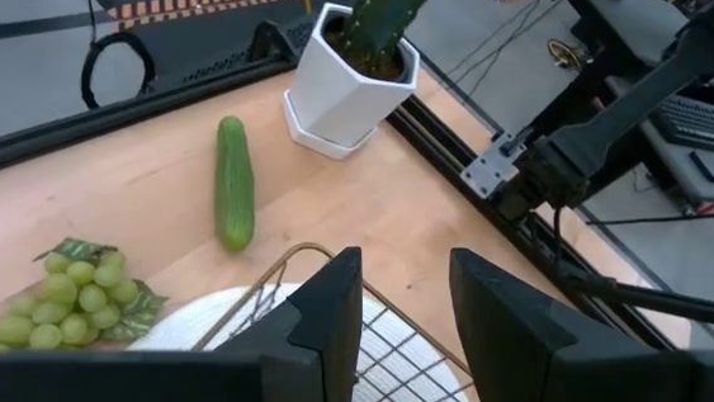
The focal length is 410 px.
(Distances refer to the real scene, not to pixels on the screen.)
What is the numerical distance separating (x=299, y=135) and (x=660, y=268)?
2.537 m

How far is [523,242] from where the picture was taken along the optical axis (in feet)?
1.913

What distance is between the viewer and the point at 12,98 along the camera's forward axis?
129.5cm

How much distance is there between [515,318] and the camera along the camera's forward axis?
6.7 cm

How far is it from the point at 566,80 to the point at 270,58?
10.277 ft

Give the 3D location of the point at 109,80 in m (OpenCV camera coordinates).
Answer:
(-0.847, -0.413, 1.411)

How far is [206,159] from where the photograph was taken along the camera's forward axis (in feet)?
1.510

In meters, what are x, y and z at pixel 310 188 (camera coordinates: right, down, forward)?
(-0.057, -0.015, 0.499)

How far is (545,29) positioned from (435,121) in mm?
3461

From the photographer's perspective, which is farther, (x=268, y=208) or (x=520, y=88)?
(x=520, y=88)

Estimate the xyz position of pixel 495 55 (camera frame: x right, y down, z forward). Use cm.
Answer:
(97.0, -102.3, 284.3)

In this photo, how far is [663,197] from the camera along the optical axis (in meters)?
2.759

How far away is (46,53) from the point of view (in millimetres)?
1426

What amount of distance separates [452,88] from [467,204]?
195.1 cm

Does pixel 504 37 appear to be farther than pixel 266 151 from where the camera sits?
Yes

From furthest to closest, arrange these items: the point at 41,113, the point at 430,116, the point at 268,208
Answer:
the point at 41,113, the point at 430,116, the point at 268,208

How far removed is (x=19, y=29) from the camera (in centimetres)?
144.0

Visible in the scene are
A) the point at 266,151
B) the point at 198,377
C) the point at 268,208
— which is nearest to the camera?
the point at 198,377

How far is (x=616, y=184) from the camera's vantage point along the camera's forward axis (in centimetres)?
259.1

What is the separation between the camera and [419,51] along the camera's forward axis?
2462 mm

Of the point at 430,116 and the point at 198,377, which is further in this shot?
the point at 430,116

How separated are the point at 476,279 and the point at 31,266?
0.387 meters

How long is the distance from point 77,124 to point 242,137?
155 mm
